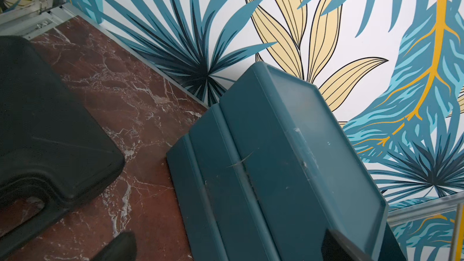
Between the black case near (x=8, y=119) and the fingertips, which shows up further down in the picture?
The fingertips.

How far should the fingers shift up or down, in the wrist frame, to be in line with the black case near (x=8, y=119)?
Up 1.2 centimetres.

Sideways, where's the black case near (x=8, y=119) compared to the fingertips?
Left 20.2 centimetres.

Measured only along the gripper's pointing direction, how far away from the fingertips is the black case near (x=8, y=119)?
Roughly 10.2 centimetres.

